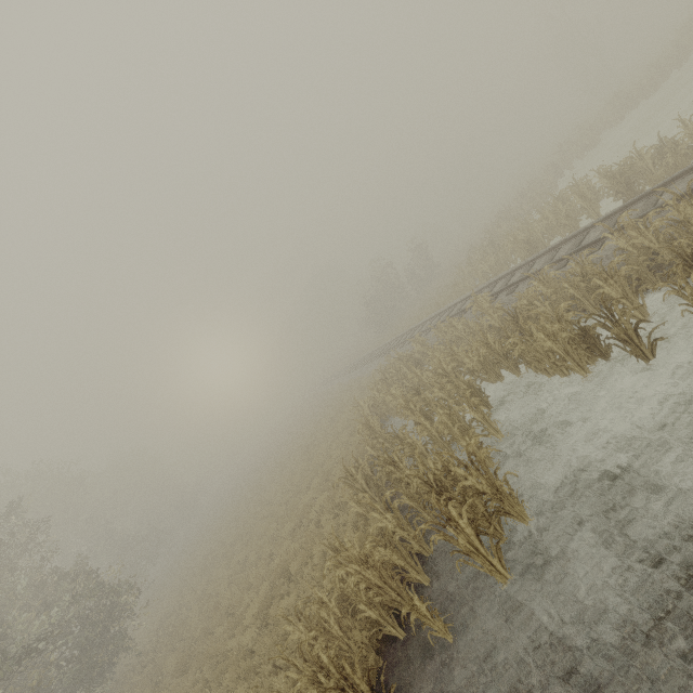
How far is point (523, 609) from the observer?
5.25m

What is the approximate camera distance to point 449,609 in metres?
6.23

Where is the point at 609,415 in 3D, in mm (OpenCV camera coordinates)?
(5142, 1346, 6785)

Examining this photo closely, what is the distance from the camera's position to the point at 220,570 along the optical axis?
1919 cm

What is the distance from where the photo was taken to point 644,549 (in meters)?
4.62

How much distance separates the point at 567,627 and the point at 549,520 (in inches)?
66.5

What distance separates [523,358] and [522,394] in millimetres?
999

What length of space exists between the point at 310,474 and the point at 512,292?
532 inches

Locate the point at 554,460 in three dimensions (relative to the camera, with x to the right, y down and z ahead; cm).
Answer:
(419, 230, 696)

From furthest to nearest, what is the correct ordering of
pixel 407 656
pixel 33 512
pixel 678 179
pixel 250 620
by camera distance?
pixel 33 512 → pixel 250 620 → pixel 678 179 → pixel 407 656

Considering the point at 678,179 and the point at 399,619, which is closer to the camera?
the point at 399,619

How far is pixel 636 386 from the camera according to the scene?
6.82 m

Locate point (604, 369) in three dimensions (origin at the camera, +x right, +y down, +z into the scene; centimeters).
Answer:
(586, 53, 786)

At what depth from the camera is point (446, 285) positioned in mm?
30578

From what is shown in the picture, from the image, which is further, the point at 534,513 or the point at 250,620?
the point at 250,620

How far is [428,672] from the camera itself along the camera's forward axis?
18.5 ft

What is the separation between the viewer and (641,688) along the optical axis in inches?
146

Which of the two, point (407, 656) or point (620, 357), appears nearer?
point (407, 656)

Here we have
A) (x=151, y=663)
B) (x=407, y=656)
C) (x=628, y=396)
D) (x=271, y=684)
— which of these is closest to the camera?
(x=407, y=656)

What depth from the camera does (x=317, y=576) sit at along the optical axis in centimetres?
983

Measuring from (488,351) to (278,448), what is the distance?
31.9 m
